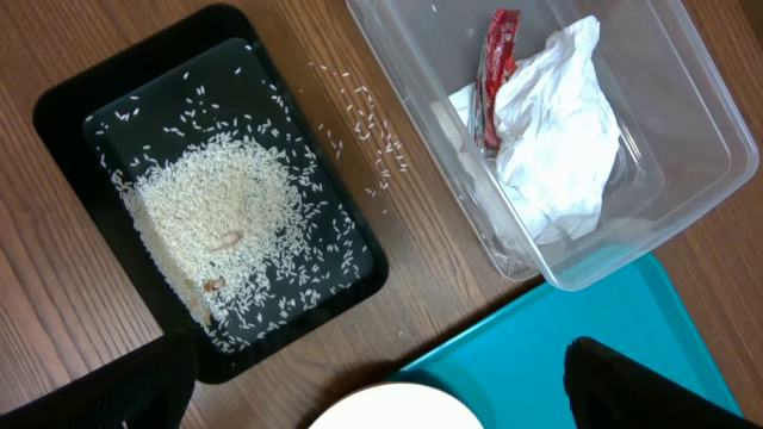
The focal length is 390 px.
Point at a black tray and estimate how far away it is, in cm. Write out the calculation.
Pixel: (136, 73)
Opposite edges: (128, 51), (298, 338)
Size in pixels = sqrt((298 - 128)^2 + (338 - 51)^2) = 334 px
Real size: about 28.6 cm
Depth = focal length * real size / size in pixels = 390 * 28.6 / 334 = 33.4 cm
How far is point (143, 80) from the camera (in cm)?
33.6
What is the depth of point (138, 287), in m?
0.33
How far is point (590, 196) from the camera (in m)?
0.34
